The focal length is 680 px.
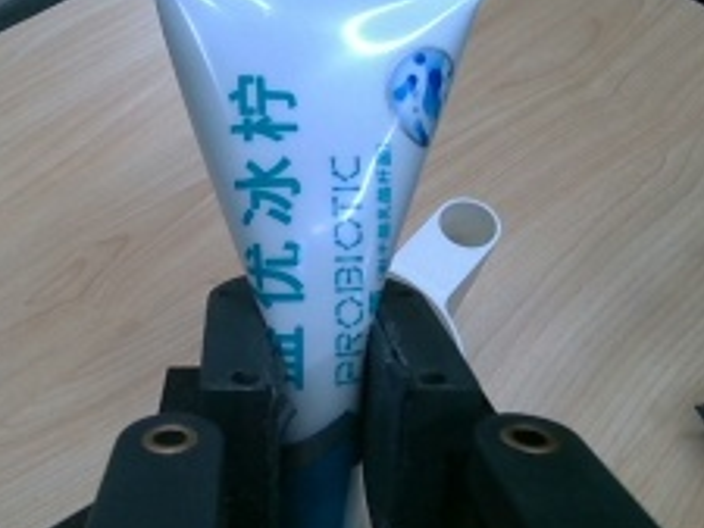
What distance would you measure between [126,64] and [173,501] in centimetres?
39.2

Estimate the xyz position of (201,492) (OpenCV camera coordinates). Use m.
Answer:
(-0.014, 0.021, 0.060)

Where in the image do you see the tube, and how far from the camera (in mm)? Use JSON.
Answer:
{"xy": [314, 120], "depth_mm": 78}

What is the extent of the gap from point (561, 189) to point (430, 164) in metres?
0.07

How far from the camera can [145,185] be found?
0.35 meters

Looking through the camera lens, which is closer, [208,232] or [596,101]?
[208,232]

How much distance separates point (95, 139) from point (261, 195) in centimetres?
32.6

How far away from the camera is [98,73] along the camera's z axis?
39.7 centimetres

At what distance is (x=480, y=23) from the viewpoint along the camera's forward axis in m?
0.45

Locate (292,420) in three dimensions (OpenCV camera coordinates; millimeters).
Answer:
(-8, 21, 89)

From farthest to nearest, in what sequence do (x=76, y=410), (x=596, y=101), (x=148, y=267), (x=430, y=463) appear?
(x=596, y=101), (x=148, y=267), (x=76, y=410), (x=430, y=463)

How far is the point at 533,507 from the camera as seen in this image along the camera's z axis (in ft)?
0.21

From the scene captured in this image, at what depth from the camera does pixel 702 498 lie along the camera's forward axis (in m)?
0.30

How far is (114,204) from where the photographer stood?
34.7 cm

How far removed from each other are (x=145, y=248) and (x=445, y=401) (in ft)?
0.93

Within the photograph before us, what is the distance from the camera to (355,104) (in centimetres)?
7.9

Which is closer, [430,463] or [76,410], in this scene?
[430,463]

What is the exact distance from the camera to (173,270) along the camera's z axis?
0.33 m
